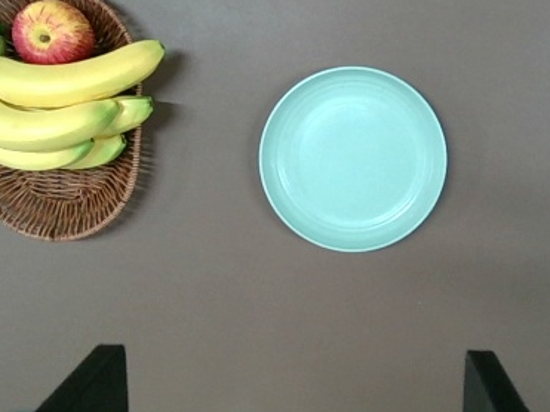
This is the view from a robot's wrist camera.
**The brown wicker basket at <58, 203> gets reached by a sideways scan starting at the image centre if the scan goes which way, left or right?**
left

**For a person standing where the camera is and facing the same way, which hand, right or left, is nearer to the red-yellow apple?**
left

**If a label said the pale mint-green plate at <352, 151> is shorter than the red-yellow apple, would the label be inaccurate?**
yes

